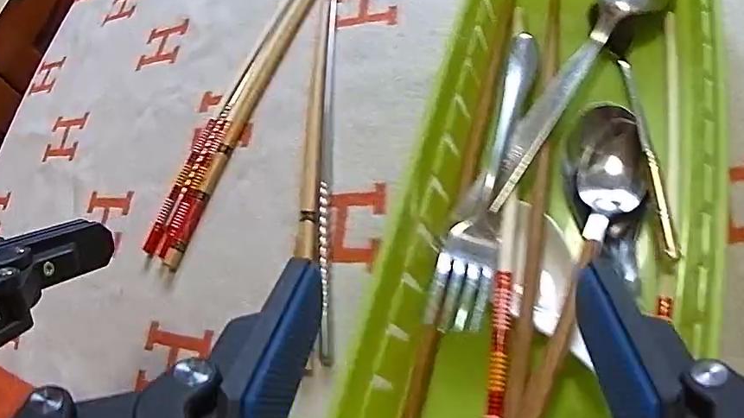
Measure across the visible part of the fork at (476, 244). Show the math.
True size ≈ 2.1 cm
Edge pixels: (443, 237), (497, 249)
Size in pixels = √((497 − 443)² + (249 − 237)²) = 55 px
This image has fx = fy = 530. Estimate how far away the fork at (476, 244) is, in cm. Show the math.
Distance from the camera = focal length × true size / size in pixels = 530 × 2.1 / 55 = 20.2 cm
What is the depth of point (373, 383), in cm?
17.2
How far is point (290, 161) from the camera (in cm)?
27.4
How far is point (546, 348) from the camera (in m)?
0.179
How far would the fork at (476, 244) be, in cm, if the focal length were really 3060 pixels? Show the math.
Distance from the camera = focal length × true size / size in pixels = 3060 × 2.1 / 55 = 116.8 cm
